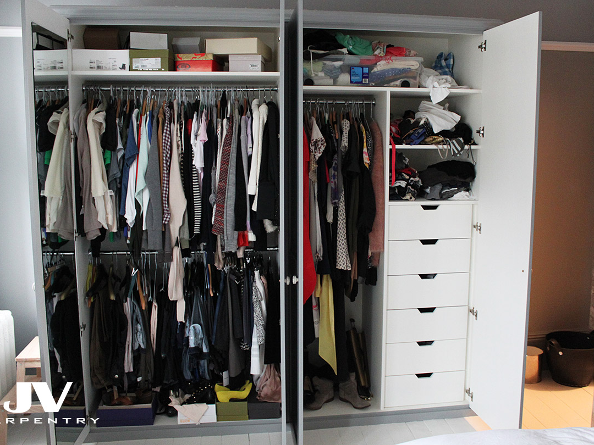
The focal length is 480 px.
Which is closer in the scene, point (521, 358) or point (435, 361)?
point (521, 358)

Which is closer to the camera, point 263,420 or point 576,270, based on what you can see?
point 263,420

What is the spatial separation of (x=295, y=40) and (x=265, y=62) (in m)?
0.34

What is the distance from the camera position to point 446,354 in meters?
2.88

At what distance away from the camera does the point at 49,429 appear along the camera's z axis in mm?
2277

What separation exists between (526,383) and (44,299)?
3.16 m

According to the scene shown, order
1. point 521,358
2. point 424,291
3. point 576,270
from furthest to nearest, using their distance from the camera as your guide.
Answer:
point 576,270 → point 424,291 → point 521,358

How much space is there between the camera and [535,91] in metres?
2.22

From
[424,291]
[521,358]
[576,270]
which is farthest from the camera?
[576,270]

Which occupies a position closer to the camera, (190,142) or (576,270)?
(190,142)

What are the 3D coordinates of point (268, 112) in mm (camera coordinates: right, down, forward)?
(-155, -593, 2561)

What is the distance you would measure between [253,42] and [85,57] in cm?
90

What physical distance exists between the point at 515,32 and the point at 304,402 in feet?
7.81

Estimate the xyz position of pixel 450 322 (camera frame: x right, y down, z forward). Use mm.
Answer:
(920, 603, 2871)

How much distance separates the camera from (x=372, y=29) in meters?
2.64

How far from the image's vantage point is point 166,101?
106 inches

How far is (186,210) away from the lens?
8.58 ft

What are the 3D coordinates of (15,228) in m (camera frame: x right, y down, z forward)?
(-1.79, 0.04, 3.01)

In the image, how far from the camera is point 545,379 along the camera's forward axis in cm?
346

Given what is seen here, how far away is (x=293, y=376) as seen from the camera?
278 centimetres

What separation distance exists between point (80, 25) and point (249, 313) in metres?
1.91

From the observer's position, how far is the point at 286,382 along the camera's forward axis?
283cm

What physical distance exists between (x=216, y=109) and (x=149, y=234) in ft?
2.61
